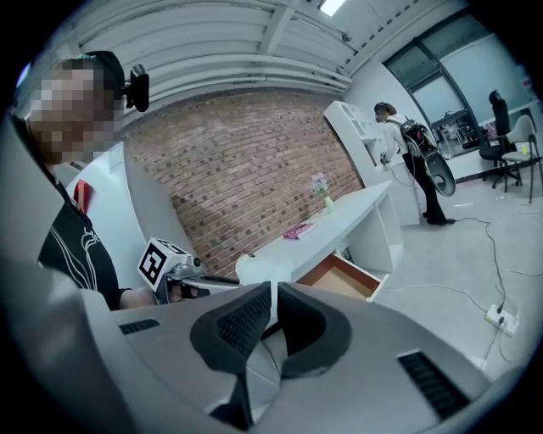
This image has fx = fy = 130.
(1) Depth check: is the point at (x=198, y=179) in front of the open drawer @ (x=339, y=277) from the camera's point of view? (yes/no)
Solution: no
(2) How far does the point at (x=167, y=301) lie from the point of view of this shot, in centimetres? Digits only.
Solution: 13.3
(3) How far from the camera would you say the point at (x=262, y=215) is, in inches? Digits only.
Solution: 45.4
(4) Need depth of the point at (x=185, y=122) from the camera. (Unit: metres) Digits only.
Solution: 0.986
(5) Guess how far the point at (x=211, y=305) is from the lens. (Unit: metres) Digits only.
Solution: 0.066
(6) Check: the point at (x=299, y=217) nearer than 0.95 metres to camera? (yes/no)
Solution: no
